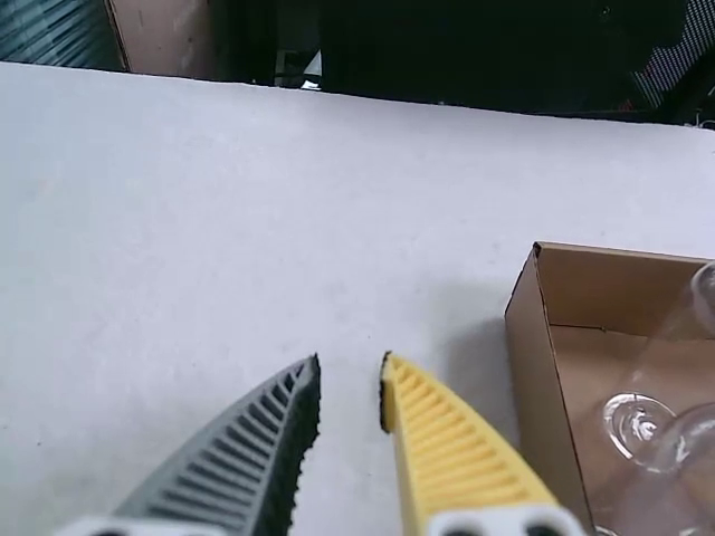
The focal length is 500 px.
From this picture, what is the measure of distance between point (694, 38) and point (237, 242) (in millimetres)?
567

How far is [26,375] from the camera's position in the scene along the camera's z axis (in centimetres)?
22.4

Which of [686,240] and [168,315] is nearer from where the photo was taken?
[168,315]

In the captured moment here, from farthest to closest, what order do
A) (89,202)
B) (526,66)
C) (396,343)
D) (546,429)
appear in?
(526,66)
(89,202)
(396,343)
(546,429)

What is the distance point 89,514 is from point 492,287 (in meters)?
0.214

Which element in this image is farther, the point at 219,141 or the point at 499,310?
the point at 219,141

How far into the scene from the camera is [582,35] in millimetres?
524

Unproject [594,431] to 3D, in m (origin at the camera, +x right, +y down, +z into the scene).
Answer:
(0.104, 0.072, 0.224)

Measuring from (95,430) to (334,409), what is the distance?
0.099 metres

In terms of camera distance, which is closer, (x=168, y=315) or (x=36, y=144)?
(x=168, y=315)

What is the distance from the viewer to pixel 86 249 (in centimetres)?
28.2

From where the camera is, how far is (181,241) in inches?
11.51

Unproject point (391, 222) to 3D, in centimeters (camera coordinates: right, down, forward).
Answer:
(2.0, -2.9, 31.7)

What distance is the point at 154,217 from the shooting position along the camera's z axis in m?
0.306

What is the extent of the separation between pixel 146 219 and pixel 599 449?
269 mm

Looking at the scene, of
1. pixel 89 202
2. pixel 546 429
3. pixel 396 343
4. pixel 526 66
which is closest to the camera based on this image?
pixel 546 429

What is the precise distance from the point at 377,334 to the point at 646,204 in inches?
8.60

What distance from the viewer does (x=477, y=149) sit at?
38.4cm

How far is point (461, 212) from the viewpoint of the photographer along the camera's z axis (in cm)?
32.8

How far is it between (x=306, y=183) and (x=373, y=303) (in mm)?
113

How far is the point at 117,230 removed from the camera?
0.295 m

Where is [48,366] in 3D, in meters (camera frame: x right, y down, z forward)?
(-0.140, 0.044, 0.228)

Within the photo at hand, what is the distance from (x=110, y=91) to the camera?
0.411 m
